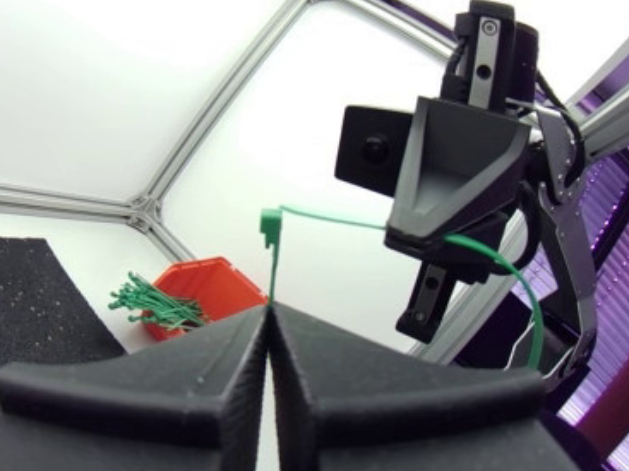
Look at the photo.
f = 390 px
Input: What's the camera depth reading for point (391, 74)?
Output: about 31.1 inches
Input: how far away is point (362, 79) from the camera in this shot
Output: about 31.7 inches
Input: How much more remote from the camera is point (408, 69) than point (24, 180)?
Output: about 8.6 inches
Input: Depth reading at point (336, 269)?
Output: about 32.3 inches
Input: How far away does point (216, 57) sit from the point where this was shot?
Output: about 31.0 inches
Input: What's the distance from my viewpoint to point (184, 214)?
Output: about 35.6 inches
